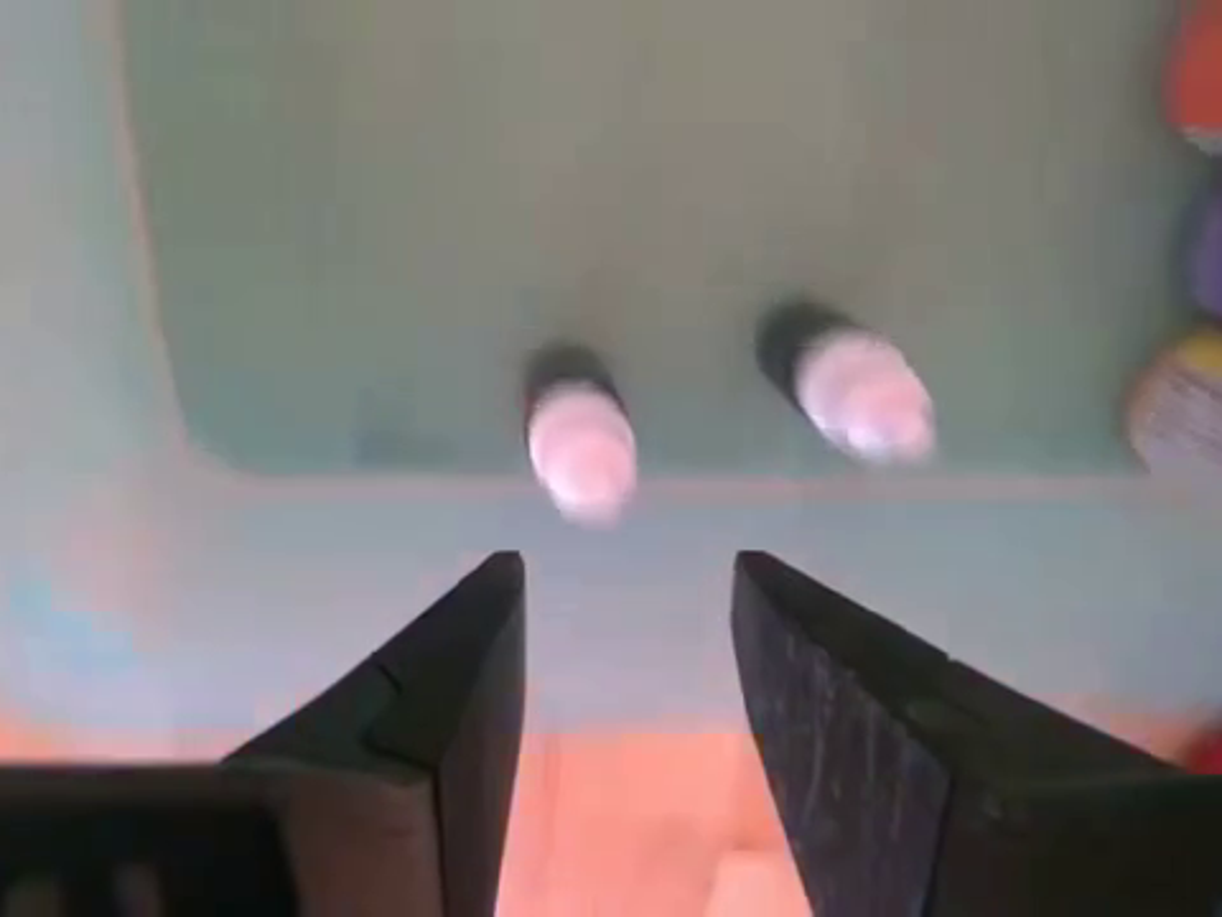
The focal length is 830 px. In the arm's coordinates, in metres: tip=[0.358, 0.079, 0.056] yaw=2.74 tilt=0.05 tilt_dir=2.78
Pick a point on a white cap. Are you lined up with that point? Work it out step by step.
White cap: pixel (581, 436)
Where the gripper would land: (593, 515)
Gap right in the image ≈ -0.001 m
Gap up in the image ≈ 0.014 m
Image right, in the arm's axes = (cos(yaw), sin(yaw)) = (cos(2.74), sin(2.74)) = (-0.920, 0.391)
Image up, in the arm's axes = (-sin(yaw), cos(yaw)) = (-0.391, -0.920)
Move = gap right · image right + gap up · image up = -0.001 · (-0.920, 0.391) + 0.014 · (-0.391, -0.920) = (-0.005, -0.013) m
Target = tip + move = (0.358, 0.079) + (-0.005, -0.013) = (0.353, 0.066) m
Distance to move = √((-0.005)² + (-0.013)²) = 0.014 m
Lined up (within 0.02 m)? 0.014 < 0.02, so yes
